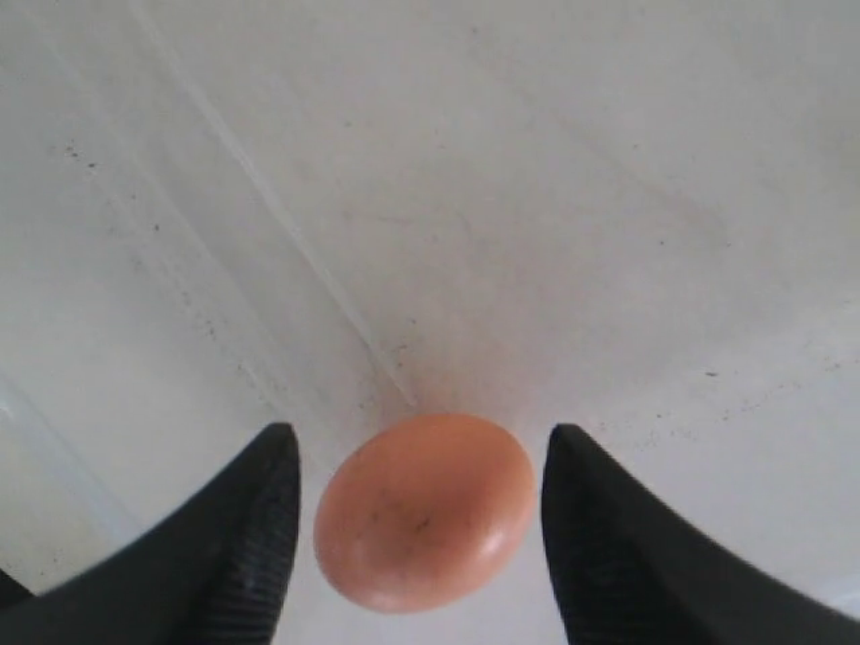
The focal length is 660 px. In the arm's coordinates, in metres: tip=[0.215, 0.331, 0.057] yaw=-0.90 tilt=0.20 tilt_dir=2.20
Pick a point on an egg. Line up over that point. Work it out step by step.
Egg: pixel (426, 511)
Where the gripper would land: (464, 353)
Gap right in the image ≈ -0.003 m
Gap up in the image ≈ -0.020 m
Image right, in the arm's axes = (cos(yaw), sin(yaw)) = (cos(-0.90), sin(-0.90)) = (0.622, -0.783)
Image up, in the arm's axes = (-sin(yaw), cos(yaw)) = (0.783, 0.622)
Move = gap right * image right + gap up * image up = -0.003 * (0.622, -0.783) + (-0.020) * (0.783, 0.622) = (-0.018, -0.010) m
New position = tip + move = (0.215, 0.331) + (-0.018, -0.010) = (0.197, 0.321) m
Length of the move = sqrt((-0.018)^2 + (-0.010)^2) = 0.021 m
Lined up to begin with (within 0.02 m)? 0.021 >= 0.02, so no
